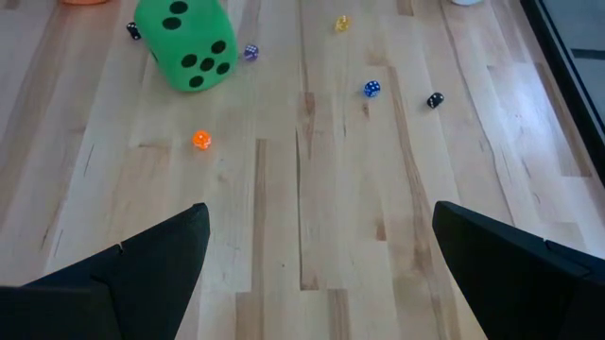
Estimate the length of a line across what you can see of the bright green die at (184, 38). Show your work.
Physical size ≈ 8.0 cm
Endpoints: (153, 54), (227, 18)
Apparent size = sqrt((227 - 153)^2 + (54 - 18)^2) = 82 px
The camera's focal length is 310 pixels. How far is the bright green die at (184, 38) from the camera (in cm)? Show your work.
Depth = focal length * physical size / apparent size = 310 * 8.0 / 82 = 30.2 cm
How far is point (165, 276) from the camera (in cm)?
7.7
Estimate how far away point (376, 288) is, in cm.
28.4
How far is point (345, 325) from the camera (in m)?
0.269
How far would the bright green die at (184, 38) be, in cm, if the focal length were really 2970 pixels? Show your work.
Depth = focal length * physical size / apparent size = 2970 * 8.0 / 82 = 289.8 cm
